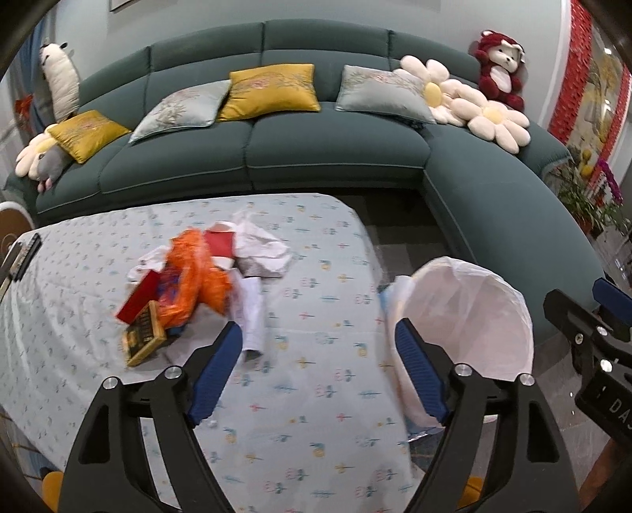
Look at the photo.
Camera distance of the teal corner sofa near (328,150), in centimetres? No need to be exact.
79 centimetres
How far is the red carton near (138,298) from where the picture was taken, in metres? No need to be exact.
0.26 metres
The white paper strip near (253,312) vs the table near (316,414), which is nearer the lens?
The table
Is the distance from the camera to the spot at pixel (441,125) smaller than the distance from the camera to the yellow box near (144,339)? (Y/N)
N
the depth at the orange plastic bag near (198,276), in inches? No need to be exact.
10 inches
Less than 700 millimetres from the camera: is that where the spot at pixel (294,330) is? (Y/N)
Y
